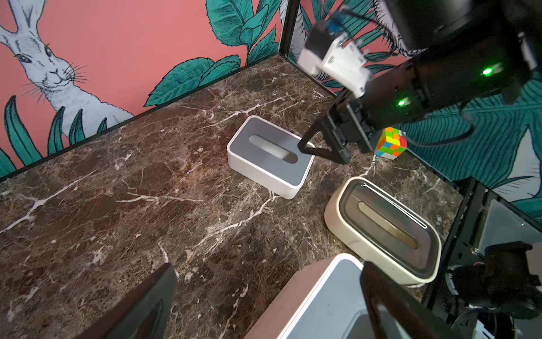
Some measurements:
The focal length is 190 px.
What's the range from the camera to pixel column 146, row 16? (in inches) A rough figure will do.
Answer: 16 in
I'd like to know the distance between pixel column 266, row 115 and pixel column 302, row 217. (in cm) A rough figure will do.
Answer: 29 cm
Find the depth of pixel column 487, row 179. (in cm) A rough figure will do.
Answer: 52 cm
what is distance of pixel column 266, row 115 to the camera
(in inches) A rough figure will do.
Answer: 22 in
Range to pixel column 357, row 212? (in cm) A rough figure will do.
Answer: 37 cm
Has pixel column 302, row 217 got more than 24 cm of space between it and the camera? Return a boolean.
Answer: true
